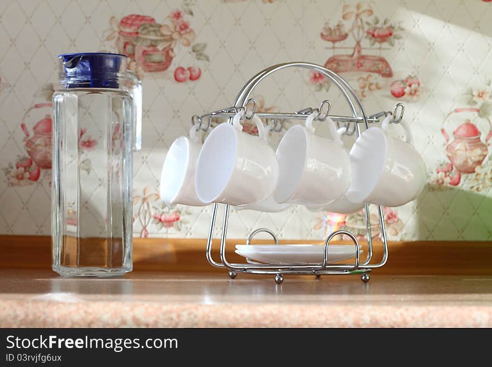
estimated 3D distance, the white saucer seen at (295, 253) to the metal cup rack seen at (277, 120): 16 centimetres
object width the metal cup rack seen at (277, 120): 19 centimetres
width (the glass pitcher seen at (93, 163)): 9 centimetres
